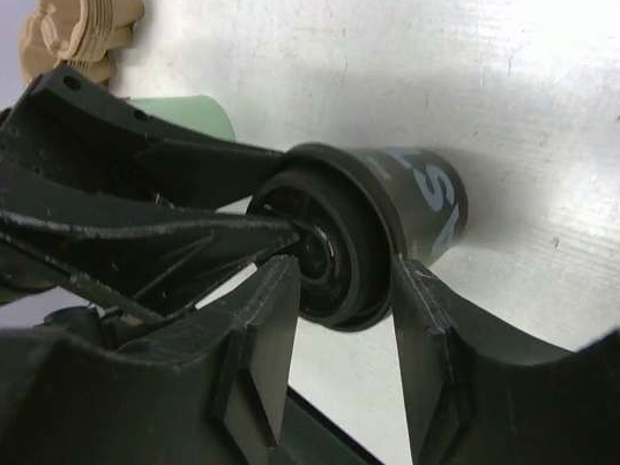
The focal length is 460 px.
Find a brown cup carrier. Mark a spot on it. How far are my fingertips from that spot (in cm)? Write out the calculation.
Where the fingertips would meet: at (337, 243), depth ≈ 14.9 cm
Brown cup carrier: at (88, 12), depth ≈ 42.7 cm
Forward = object depth - fingertip depth = 42.7 - 14.9 = 27.8 cm
Right of the fingertips ≈ -24.2 cm
Down from the fingertips ≈ -18.5 cm
Straight-line distance = √(forward² + right² + down²) = √(27.8² + (-24.2)² + (-18.5)²) = 41.2 cm
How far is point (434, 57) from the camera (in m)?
0.259
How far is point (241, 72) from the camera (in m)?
0.383
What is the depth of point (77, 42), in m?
0.447
